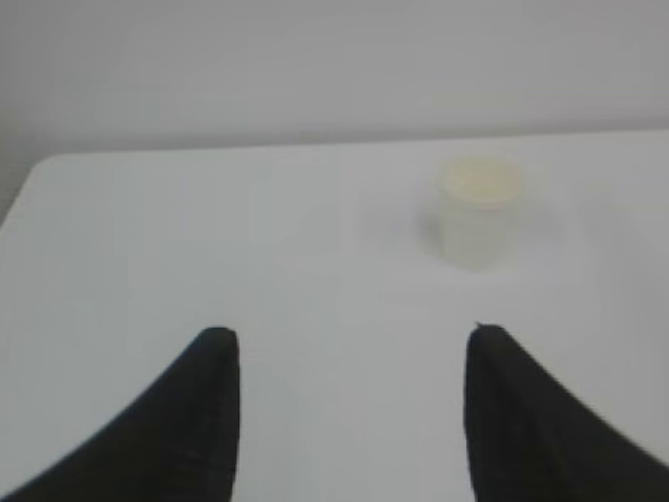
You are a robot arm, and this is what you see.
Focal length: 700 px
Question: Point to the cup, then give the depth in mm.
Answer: 481,210, 566 millimeters

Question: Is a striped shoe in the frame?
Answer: Nope

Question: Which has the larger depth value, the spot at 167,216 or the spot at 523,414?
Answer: The spot at 167,216

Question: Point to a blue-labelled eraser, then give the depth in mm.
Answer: I'd need a view that shows the blue-labelled eraser, and this one doesn't.

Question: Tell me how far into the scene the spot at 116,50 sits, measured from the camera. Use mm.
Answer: About 742 millimeters

